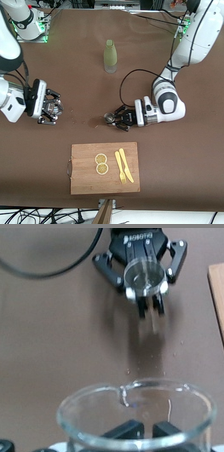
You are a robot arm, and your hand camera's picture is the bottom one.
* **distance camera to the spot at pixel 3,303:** 24.7 inches.
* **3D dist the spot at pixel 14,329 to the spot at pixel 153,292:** 12.1 inches.
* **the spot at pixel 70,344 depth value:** 21.7 inches.
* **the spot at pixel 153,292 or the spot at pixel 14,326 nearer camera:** The spot at pixel 153,292.
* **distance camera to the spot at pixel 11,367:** 22.1 inches.
